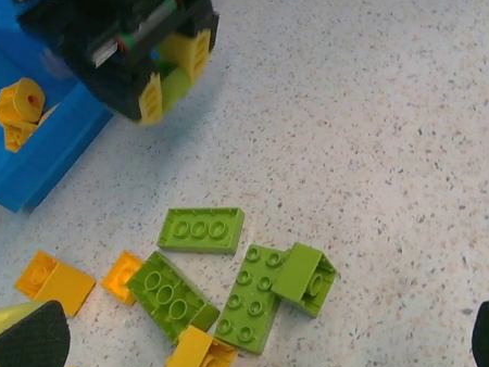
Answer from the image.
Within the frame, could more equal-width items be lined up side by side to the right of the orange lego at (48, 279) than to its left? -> Yes
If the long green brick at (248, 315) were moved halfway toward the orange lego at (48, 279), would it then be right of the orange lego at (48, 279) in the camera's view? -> Yes
